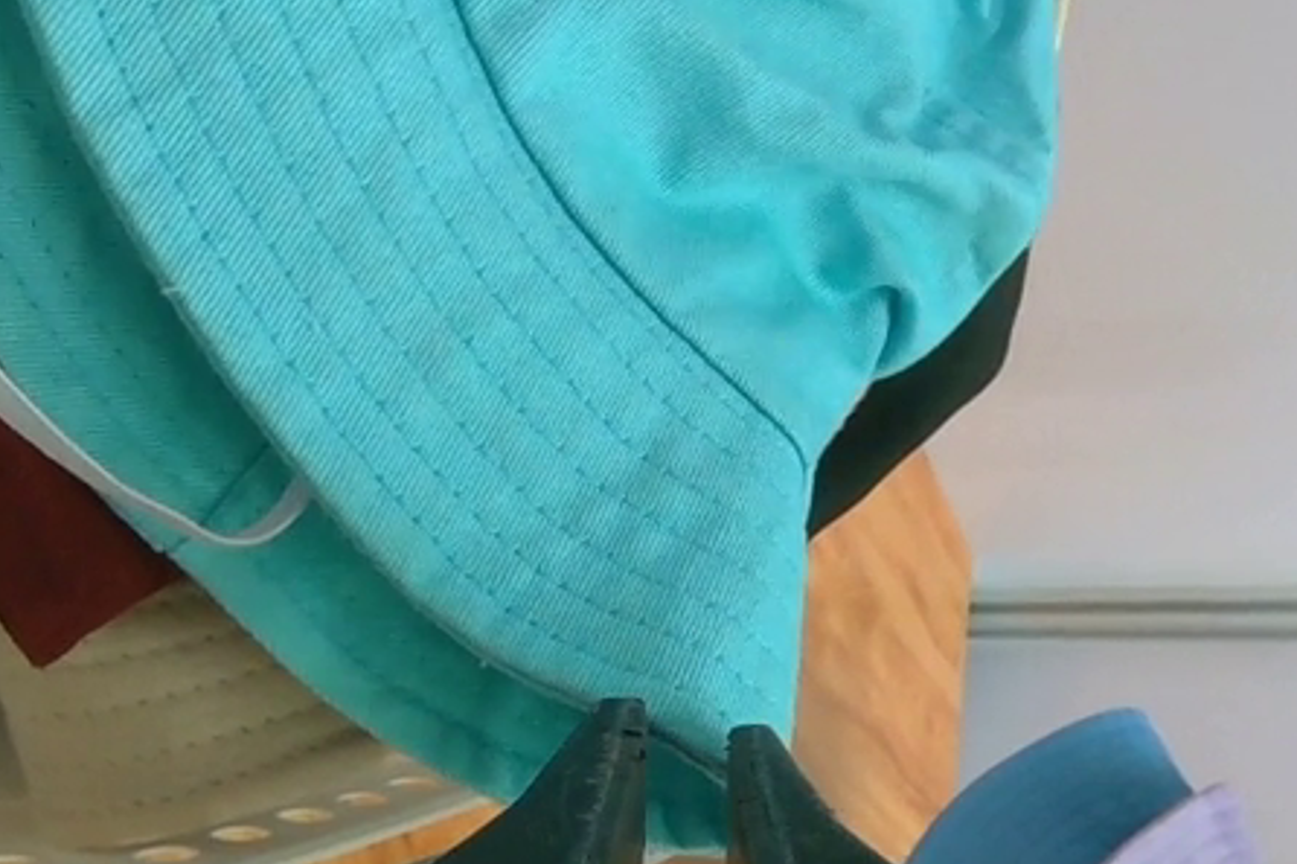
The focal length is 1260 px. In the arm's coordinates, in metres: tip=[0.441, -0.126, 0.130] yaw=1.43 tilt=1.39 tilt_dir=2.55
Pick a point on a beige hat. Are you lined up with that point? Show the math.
Beige hat: at (164, 722)
Going straight down, the gripper lands at: (460, 749)
Error right in the image ≈ -0.005 m
Error up in the image ≈ 0.003 m
Image right, in the arm's axes = (cos(yaw), sin(yaw)) = (cos(1.43), sin(1.43)) = (0.140, 0.990)
Image up, in the arm's axes = (-sin(yaw), cos(yaw)) = (-0.990, 0.140)
Move = error right · image right + error up · image up = -0.005 · (0.140, 0.990) + 0.003 · (-0.990, 0.140) = (-0.004, -0.005) m
New position = tip + move = (0.441, -0.126) + (-0.004, -0.005) = (0.437, -0.131) m
Distance to move = √((-0.004)² + (-0.005)²) = 0.006 m
Lined up (within 0.02 m)? 0.006 < 0.02, so yes
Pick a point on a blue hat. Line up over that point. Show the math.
Blue hat: at (1065, 789)
Going straight down, the gripper lands at: (460, 749)
Error right in the image ≈ 0.260 m
Error up in the image ≈ 0.010 m (as if seen from straight overhead; perspective puts the point's pixel below the landing spot)
Image right, in the arm's axes = (cos(yaw), sin(yaw)) = (cos(1.43), sin(1.43)) = (0.140, 0.990)
Image up, in the arm's axes = (-sin(yaw), cos(yaw)) = (-0.990, 0.140)
Move = error right · image right + error up · image up = 0.260 · (0.140, 0.990) + 0.010 · (-0.990, 0.140) = (0.027, 0.259) m
New position = tip + move = (0.441, -0.126) + (0.027, 0.259) = (0.468, 0.133) m
Distance to move = √(0.027² + 0.259²) = 0.260 m
Lined up to begin with (within 0.02 m)? 0.260 ≥ 0.02, so no
